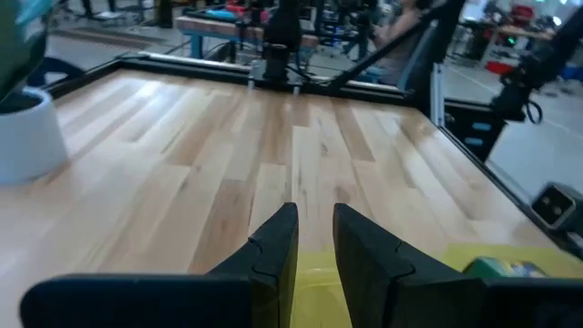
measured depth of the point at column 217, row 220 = 0.311 m
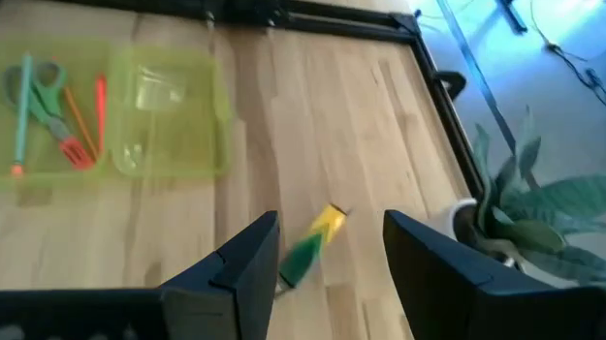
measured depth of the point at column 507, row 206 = 0.332 m
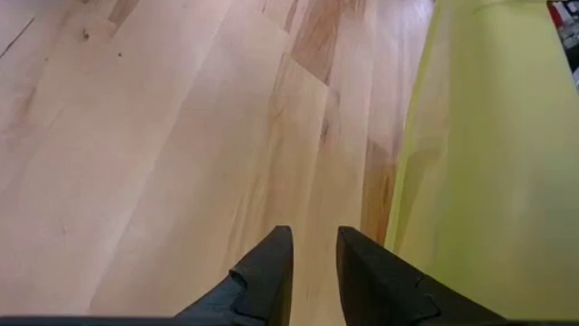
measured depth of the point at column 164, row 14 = 0.217 m
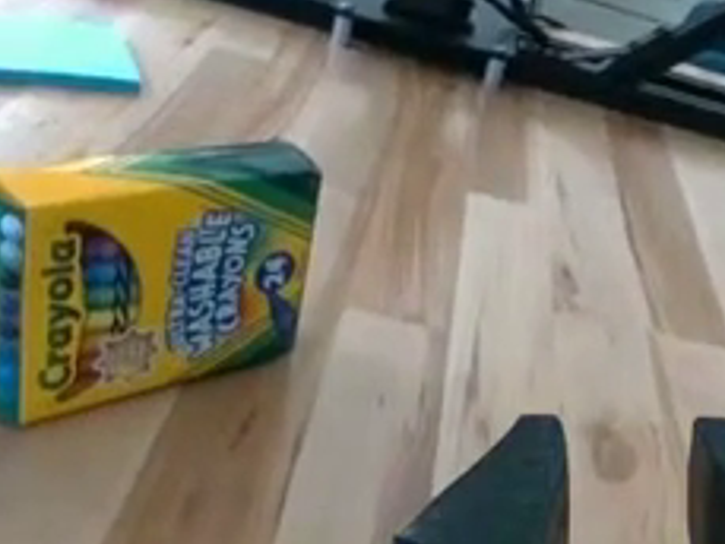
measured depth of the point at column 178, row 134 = 0.535 m
